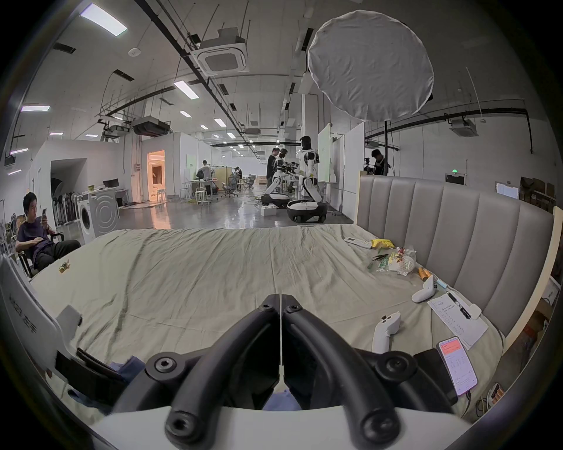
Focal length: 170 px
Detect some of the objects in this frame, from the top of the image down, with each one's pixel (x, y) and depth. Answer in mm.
- ceiling air conditioner: [252, 133]; 6766 mm
- white humanoid robot: [271, 197]; 4061 mm
- white humanoid robot: [300, 210]; 2905 mm
- yellow snack packet: [376, 243]; 716 mm
- clear plastic snack bag: [402, 260]; 489 mm
- clear plastic snack bag: [377, 260]; 604 mm
- white handheld controller: [388, 325]; 264 mm

